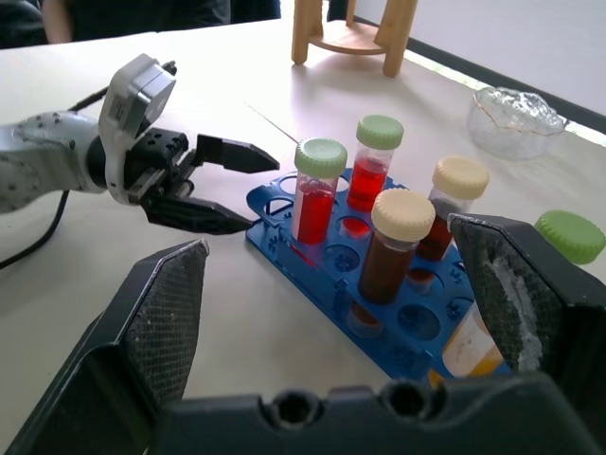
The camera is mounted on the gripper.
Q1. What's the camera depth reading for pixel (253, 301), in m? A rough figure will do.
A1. Approx. 0.28 metres.

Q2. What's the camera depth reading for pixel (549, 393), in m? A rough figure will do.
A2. Approx. 0.05 metres.

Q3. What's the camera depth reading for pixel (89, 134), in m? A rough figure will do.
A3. Approx. 0.26 metres.

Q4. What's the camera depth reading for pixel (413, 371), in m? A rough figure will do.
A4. Approx. 0.22 metres.

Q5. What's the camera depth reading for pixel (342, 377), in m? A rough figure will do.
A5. Approx. 0.25 metres.

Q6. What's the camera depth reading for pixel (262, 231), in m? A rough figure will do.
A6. Approx. 0.33 metres.

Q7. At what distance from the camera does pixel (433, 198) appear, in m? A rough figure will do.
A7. Approx. 0.24 metres.

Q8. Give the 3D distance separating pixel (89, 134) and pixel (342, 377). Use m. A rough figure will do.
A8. Approx. 0.24 metres.

